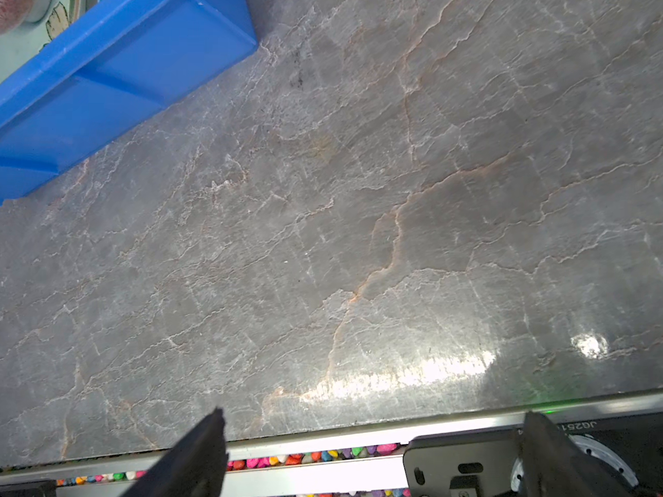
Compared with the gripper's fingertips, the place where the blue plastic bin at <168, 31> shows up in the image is higher.
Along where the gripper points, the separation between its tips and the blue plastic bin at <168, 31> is 192 mm.
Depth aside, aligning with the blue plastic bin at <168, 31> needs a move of 128 mm to the left and 97 mm up.
